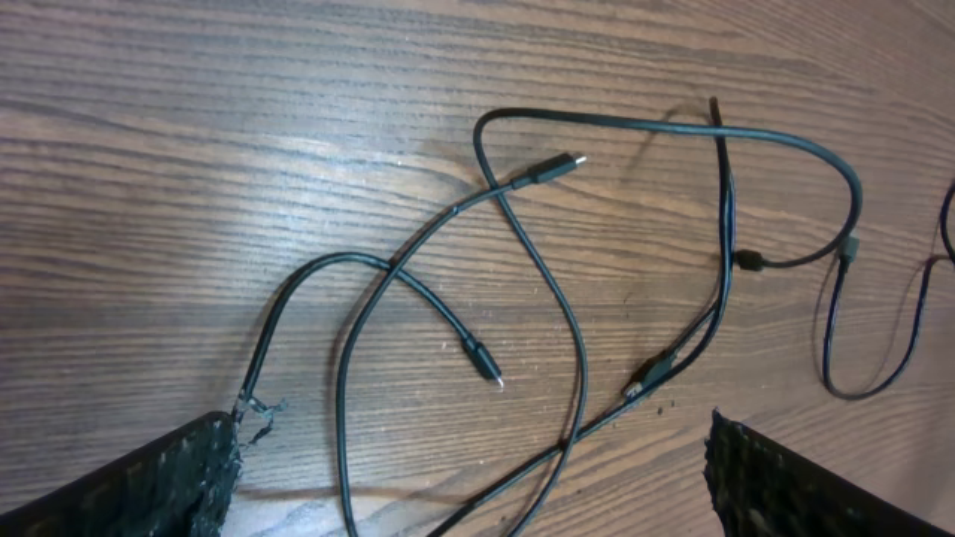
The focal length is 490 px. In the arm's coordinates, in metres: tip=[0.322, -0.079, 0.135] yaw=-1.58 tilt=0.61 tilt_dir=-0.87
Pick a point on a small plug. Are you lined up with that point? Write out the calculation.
Small plug: at (558, 164)
Spot straight below the gripper: (328, 319)
Error right in the picture: about 0.125 m
Error up in the picture: about 0.078 m
Picture right, in the arm's axes = (cos(yaw), sin(yaw)) = (cos(-1.58), sin(-1.58)) = (-0.009, -1.000)
Picture up, in the arm's axes = (-sin(yaw), cos(yaw)) = (1.000, -0.009)
Move = error right * picture right + error up * picture up = 0.125 * (-0.009, -1.000) + 0.078 * (1.000, -0.009) = (0.077, -0.126) m
Goal = tip + move = (0.322, -0.079) + (0.077, -0.126) = (0.399, -0.205) m
Length of the move = sqrt(0.077^2 + (-0.126)^2) = 0.148 m
Lined up (within 0.02 m)? 0.148 >= 0.02, so no
